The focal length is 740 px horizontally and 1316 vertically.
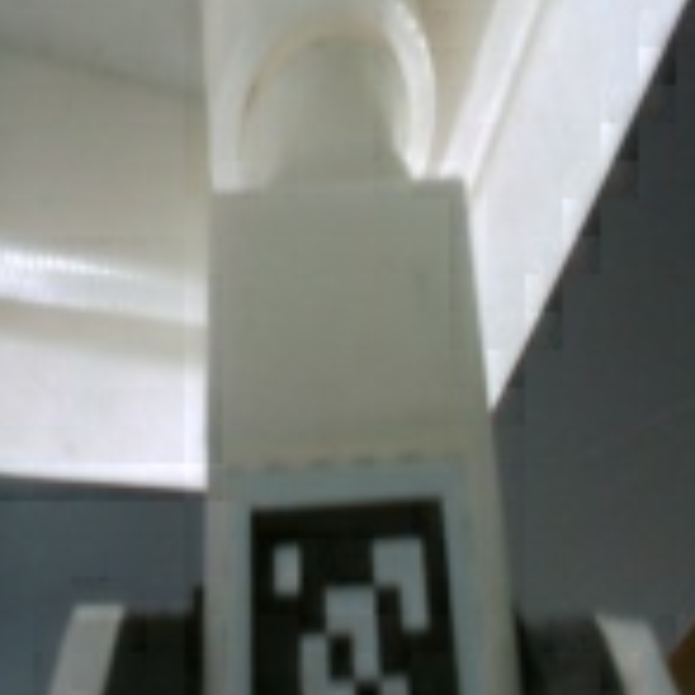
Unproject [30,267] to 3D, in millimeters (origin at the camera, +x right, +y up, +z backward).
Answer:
(-49, 7, -112)

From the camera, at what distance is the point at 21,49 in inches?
4.73

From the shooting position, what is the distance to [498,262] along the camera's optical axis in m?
0.127

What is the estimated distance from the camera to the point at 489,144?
0.375 feet

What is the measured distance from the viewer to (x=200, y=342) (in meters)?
0.122

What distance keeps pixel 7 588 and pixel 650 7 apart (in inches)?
6.72

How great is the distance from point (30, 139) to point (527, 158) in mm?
79

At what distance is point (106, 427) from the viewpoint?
0.125 m

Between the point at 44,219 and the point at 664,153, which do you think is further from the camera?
the point at 664,153

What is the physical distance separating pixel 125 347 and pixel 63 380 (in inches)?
0.40

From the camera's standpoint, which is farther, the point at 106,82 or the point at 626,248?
the point at 626,248

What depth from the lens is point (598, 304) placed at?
0.620 ft

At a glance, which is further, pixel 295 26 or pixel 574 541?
pixel 574 541

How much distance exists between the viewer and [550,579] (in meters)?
0.250

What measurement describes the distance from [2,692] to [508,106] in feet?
0.594

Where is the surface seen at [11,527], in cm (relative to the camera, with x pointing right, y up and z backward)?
(-8.3, -2.5, -18.4)

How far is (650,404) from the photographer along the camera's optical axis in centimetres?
21.3

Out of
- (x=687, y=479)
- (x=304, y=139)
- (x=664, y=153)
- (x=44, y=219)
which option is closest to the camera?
(x=304, y=139)

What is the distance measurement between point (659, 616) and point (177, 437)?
0.209 meters

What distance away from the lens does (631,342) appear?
19.9cm

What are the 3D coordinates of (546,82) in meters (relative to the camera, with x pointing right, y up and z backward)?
(0.029, 0.022, -0.111)

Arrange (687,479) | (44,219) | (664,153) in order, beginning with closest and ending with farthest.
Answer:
(44,219) → (664,153) → (687,479)
